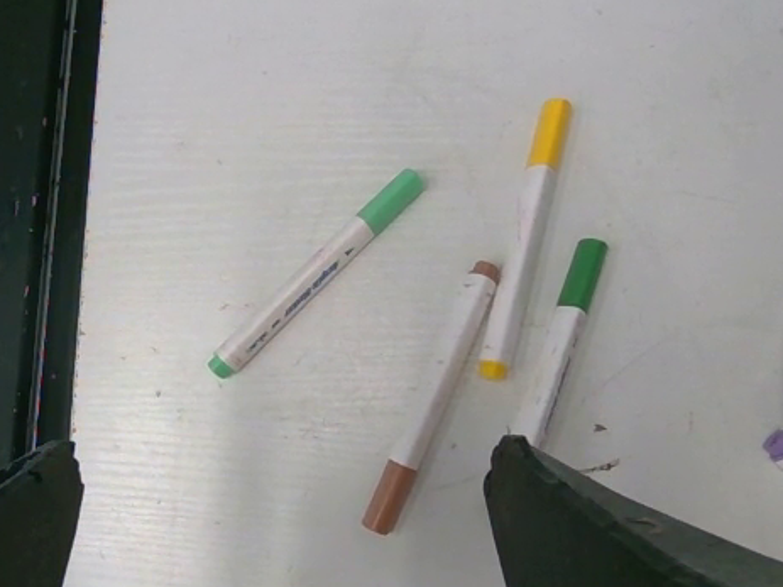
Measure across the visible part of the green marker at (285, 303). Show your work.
Physical size ≈ 12.4 cm
Edges: (214, 373), (417, 175)
Apparent size = √((417 − 214)² + (373 − 175)²) = 284 px
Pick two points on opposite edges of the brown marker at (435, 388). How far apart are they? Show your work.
Physical size ≈ 12.3 cm
Edges: (376, 532), (488, 262)
Apparent size = √((488 − 376)² + (532 − 262)²) = 292 px
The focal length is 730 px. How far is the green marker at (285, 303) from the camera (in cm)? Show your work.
Distance from the camera = focal length × physical size / apparent size = 730 × 12.4 / 284 = 31.9 cm
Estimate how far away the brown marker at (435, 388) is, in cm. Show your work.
Distance from the camera = focal length × physical size / apparent size = 730 × 12.3 / 292 = 30.8 cm
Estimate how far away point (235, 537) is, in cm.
32.3
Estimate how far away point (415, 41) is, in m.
0.329
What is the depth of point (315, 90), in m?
0.334
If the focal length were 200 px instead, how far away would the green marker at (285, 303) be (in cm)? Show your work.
Distance from the camera = focal length × physical size / apparent size = 200 × 12.4 / 284 = 8.7 cm
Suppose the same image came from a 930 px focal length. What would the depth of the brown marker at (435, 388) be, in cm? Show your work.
Distance from the camera = focal length × physical size / apparent size = 930 × 12.3 / 292 = 39.2 cm
